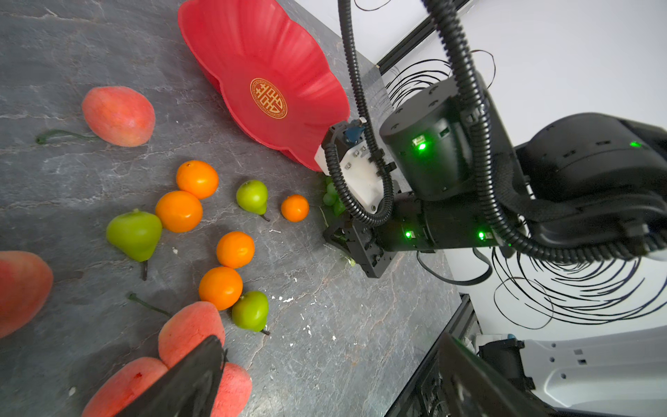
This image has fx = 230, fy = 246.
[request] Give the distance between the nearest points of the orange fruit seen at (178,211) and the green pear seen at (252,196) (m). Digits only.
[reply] 0.042
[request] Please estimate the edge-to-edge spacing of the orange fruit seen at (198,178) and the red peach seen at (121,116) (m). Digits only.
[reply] 0.028
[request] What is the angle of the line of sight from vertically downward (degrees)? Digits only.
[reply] 52
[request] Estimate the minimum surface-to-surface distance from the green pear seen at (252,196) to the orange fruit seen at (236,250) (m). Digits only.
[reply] 0.031
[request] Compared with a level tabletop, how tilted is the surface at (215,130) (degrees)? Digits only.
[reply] 0
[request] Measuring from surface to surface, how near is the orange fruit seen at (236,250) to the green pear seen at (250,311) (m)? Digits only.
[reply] 0.022
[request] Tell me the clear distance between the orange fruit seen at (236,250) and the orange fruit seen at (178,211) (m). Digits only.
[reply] 0.023
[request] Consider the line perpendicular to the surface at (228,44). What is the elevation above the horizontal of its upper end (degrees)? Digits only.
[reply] 53
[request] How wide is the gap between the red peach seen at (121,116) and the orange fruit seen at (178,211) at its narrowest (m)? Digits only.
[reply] 0.040
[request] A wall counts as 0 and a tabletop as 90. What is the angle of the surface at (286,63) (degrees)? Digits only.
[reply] 47
